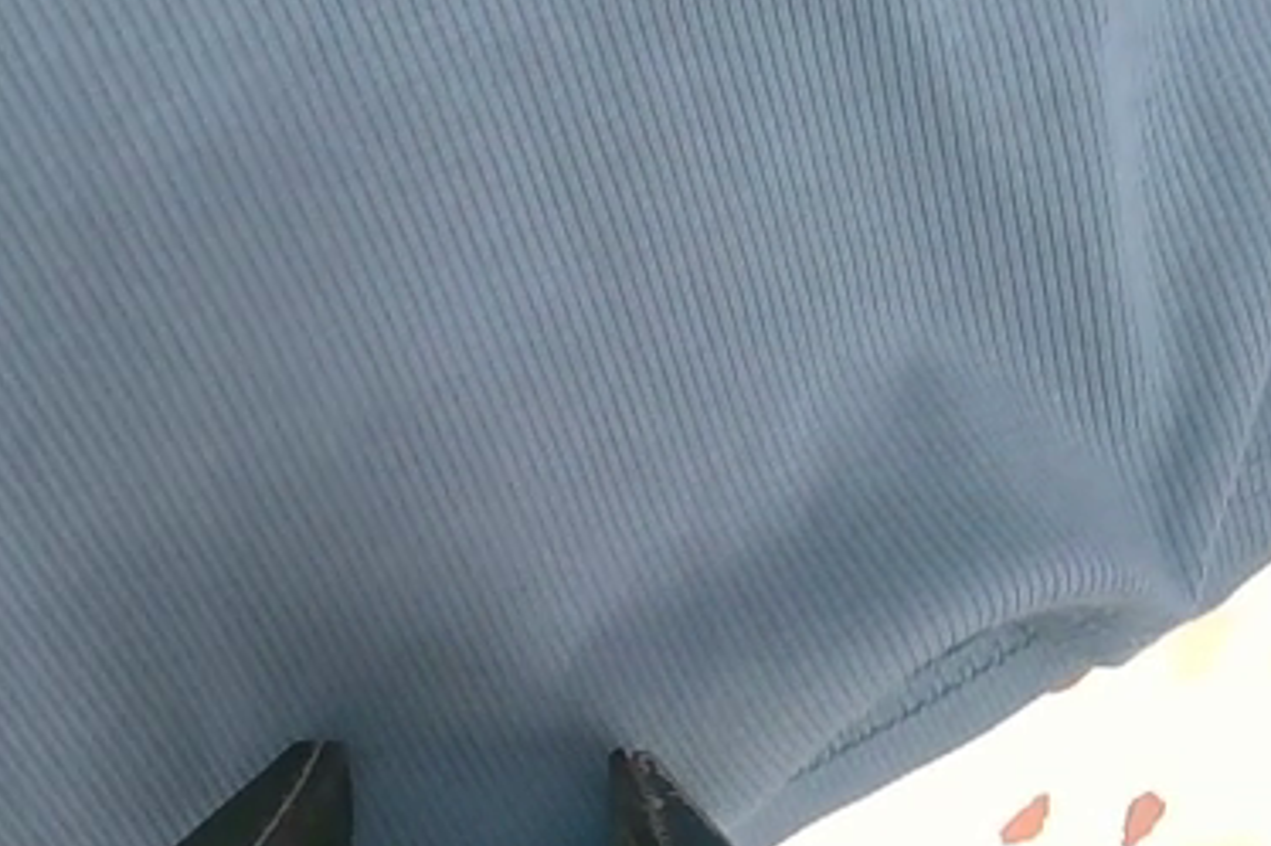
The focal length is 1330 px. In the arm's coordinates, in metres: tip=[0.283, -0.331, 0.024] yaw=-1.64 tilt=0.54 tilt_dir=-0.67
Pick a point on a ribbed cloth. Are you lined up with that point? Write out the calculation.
Ribbed cloth: at (484, 256)
Spot straight below the gripper: (454, 728)
Offset right in the image ~ 0.004 m
Offset up in the image ~ 0.055 m
Image right, in the arm's axes = (cos(yaw), sin(yaw)) = (cos(-1.64), sin(-1.64)) = (-0.069, -0.998)
Image up, in the arm's axes = (-sin(yaw), cos(yaw)) = (0.998, -0.069)
Move = offset right * image right + offset up * image up = 0.004 * (-0.069, -0.998) + 0.055 * (0.998, -0.069) = (0.055, -0.008) m
New position = tip + move = (0.283, -0.331) + (0.055, -0.008) = (0.338, -0.339) m
Length of the move = sqrt(0.055**2 + (-0.008)**2) = 0.056 m
Lined up (within 0.02 m)? 0.056 >= 0.02, so no
